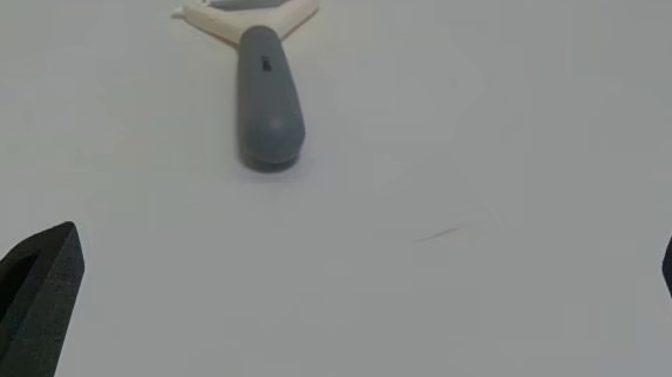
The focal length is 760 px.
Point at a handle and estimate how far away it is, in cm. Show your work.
Location: (270, 121)
Endpoints: (238, 96), (297, 96)
Apparent span = 297 - 238 = 59 px
Real span ≈ 2.0 cm
Depth = focal length * real span / apparent span = 760 * 2.0 / 59 = 25.8 cm
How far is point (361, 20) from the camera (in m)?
0.358
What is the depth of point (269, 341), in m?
0.211
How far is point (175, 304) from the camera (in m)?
0.222
